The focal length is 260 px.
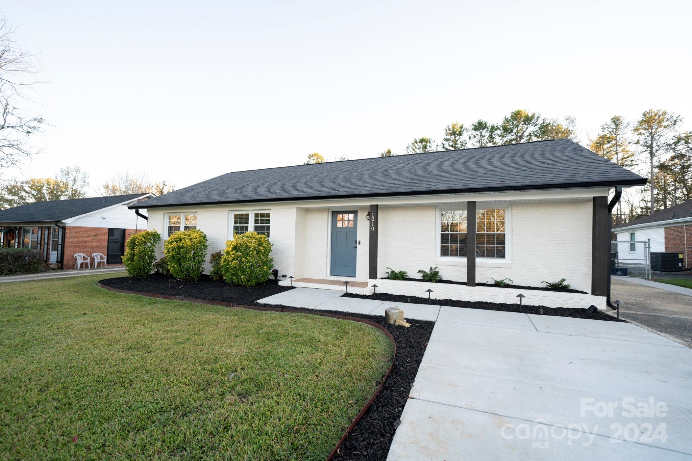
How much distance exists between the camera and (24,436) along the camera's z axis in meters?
1.93

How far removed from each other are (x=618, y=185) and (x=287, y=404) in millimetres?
6849

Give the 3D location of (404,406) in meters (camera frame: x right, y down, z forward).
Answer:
(0.53, 1.59, 2.38)

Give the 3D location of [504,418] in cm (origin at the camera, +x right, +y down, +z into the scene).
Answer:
(132, 156, 217)

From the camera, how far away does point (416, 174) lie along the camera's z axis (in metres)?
7.99

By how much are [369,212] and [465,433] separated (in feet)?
19.5

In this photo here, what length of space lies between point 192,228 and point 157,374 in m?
8.52

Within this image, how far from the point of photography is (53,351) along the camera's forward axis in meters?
3.36

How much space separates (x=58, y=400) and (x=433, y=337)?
431 cm

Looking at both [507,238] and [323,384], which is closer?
[323,384]

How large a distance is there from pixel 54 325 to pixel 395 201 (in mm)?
7097

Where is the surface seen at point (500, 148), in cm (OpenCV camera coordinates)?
(546, -288, 926)

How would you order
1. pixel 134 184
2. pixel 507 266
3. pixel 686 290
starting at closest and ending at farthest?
pixel 507 266
pixel 686 290
pixel 134 184

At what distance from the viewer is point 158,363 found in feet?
10.0

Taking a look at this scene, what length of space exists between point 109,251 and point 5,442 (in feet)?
59.6

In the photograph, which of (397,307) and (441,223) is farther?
(441,223)

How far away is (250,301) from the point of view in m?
6.27

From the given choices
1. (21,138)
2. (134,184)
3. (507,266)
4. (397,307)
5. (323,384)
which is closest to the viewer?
(323,384)

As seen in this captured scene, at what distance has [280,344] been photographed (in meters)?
3.68

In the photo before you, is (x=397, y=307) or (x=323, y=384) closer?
(x=323, y=384)

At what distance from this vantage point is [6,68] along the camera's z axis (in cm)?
945

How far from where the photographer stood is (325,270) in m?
8.59

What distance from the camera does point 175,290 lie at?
24.5 ft
